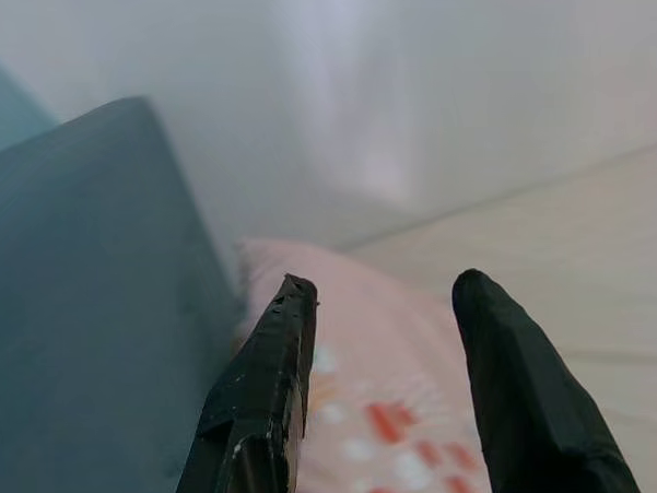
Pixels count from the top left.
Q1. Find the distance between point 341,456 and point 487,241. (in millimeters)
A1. 658 mm

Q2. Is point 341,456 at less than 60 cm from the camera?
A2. yes

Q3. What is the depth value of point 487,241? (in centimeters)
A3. 86.9 cm

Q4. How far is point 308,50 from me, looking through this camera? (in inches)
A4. 32.4 in

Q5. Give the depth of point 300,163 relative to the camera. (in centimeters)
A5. 88.4 cm

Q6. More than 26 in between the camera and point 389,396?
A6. no

